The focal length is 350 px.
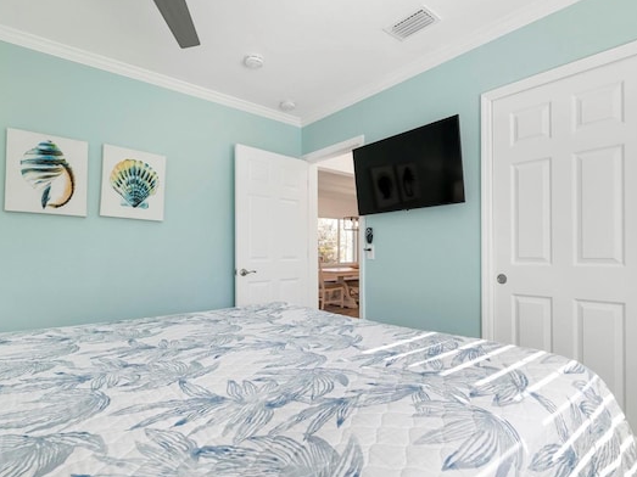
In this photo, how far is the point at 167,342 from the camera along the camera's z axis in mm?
1497

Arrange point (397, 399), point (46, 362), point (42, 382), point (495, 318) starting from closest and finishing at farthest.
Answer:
point (397, 399)
point (42, 382)
point (46, 362)
point (495, 318)

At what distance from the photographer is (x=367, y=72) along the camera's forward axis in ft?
9.26

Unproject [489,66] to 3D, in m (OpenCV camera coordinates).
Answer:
(1.11, -1.12, 2.23)

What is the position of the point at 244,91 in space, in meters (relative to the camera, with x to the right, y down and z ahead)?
(-0.65, -1.31, 3.22)

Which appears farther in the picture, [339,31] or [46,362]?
[339,31]

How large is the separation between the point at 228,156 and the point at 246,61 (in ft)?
3.04

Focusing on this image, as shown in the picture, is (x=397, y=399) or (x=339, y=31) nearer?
(x=397, y=399)

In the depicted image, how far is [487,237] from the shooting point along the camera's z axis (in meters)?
2.20

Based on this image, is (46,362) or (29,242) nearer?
(46,362)

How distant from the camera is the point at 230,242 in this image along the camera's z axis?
3370mm

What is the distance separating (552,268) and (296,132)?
2.82 metres

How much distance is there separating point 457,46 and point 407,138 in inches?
26.5

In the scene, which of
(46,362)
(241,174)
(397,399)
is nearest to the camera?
(397,399)

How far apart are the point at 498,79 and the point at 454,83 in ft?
1.04

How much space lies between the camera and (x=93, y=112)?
2708 millimetres

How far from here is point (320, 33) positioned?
2337 mm

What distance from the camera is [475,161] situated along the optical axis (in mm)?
2283

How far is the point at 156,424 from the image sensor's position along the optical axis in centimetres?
79

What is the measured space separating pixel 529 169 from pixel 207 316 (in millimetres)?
2071

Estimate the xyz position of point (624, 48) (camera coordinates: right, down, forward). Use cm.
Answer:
(153, -95, 167)

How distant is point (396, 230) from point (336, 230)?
19.4ft

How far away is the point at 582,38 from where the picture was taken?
5.96ft
